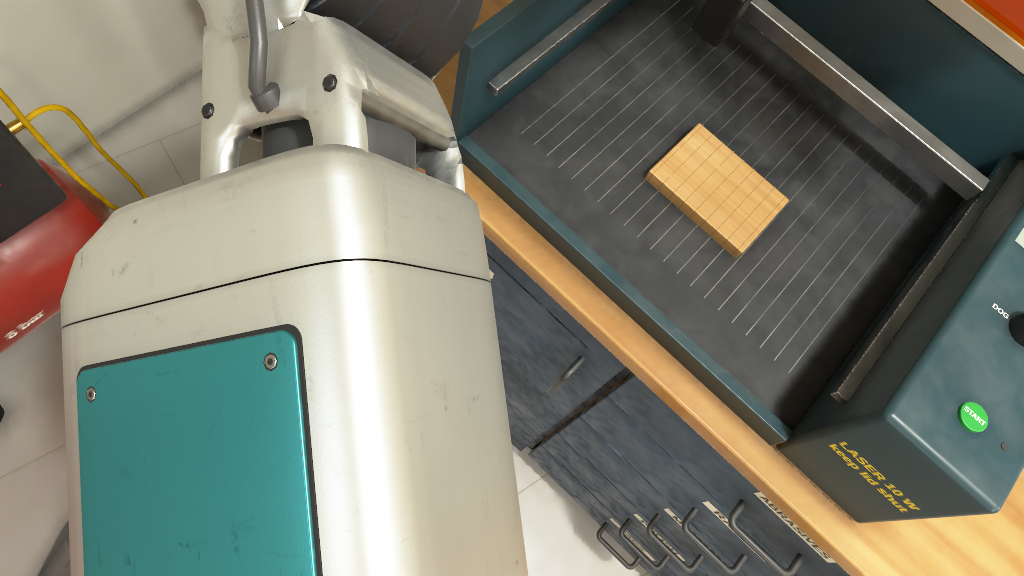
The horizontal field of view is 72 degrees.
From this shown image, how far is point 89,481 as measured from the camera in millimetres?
240

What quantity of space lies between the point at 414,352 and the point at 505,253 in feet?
1.967

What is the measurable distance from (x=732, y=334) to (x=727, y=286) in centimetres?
5.6

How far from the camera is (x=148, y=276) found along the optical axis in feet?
0.781

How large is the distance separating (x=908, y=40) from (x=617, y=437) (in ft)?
2.041

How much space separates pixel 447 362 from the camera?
0.240 m

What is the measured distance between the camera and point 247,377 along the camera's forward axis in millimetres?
213

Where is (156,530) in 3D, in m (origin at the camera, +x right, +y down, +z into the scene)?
(-0.114, 0.078, 0.225)

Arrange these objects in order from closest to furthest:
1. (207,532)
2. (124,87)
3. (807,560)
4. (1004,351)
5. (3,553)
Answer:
1. (207,532)
2. (1004,351)
3. (807,560)
4. (3,553)
5. (124,87)

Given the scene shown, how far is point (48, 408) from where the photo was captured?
144.9 cm

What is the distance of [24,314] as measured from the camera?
1.266 m

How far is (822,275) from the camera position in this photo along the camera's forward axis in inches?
31.99

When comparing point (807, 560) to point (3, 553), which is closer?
point (807, 560)

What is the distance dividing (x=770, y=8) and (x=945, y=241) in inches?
12.90

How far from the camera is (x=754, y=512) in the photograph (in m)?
0.852

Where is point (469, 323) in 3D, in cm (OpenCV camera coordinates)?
(-1.6, 1.3, 26.0)

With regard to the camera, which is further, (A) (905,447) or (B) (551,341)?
(B) (551,341)

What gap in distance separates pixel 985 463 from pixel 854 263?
299 mm

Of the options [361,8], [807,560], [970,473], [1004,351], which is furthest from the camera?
[807,560]

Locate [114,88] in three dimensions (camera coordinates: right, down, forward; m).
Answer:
(-0.913, -0.458, 1.614)

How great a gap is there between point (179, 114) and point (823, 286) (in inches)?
61.30

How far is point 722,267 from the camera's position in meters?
0.795

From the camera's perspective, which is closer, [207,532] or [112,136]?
[207,532]
